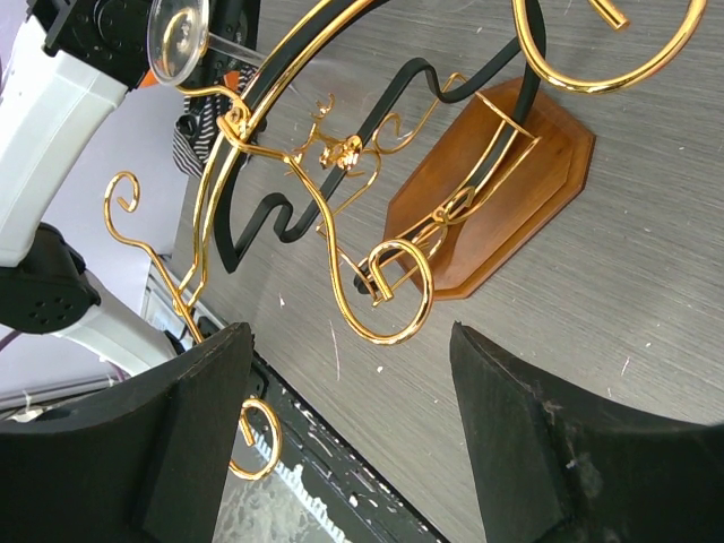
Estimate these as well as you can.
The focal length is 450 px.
Report the depth value at the spot at pixel (540, 477). Answer in a sentence.
I'd say 3.1 in.
How far does the camera sit from the spot at pixel (628, 217)? Tell me briefly.
Around 14.1 in.
the spot at pixel (46, 286) further from lens than the spot at pixel (345, 230)
Reply YES or NO.
NO
quick check: the spot at pixel (141, 320) or the spot at pixel (466, 235) closer to cam? Tell me briefly.
Closer: the spot at pixel (466, 235)
Tell me the distance from the viewpoint to the spot at pixel (249, 204). Answer in a sentence.
That's 26.9 in.
Checking: how far is the spot at pixel (466, 235) from the spot at pixel (540, 477)? Answer in a sentence.
They're about 14.5 in apart.
